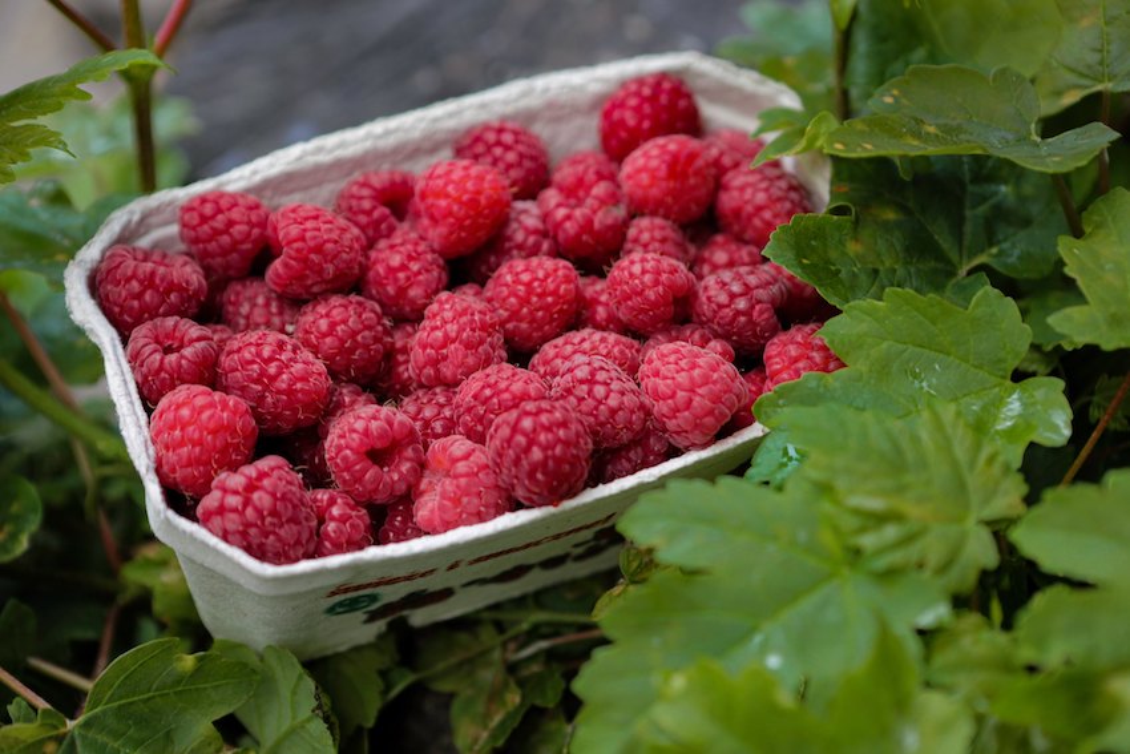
How far off is the pile of raspberries from whoever took this picture? No need to be exact. Answer in a sentence. -> From the lens, the pile of raspberries is about 14 in away.
distance camera the green leaf at (x=964, y=121)
No need to be exact. Answer in a sentence. -> The green leaf at (x=964, y=121) lies at roughly 14 in from the camera.
Range to the raspberry at (x=200, y=436)? No need to be exact. Answer in a sentence. -> The estimated depth of the raspberry at (x=200, y=436) from the camera is 13 in.
how about the white cardboard punnet, is it farther than 5 in from the camera -> yes
depth of the spot at (x=598, y=424)
No need to be exact. Answer in a sentence. -> Seen from the camera, the spot at (x=598, y=424) lies at a depth of 13 in.
Tell me the distance from the camera to the spot at (x=443, y=362). No need to be exact. Answer in a sentence. -> The estimated depth of the spot at (x=443, y=362) from the camera is 14 in.
What distance is there between the green leaf at (x=964, y=121) and the raspberry at (x=200, y=436)? No need to be exact. Answer in a sentence. -> The real-world distance between the green leaf at (x=964, y=121) and the raspberry at (x=200, y=436) is approximately 7 in.
Can you tell how far the spot at (x=935, y=112) is from the camera? No need to be exact. Answer in a sentence. -> From where the picture was taken, the spot at (x=935, y=112) is about 14 in away.
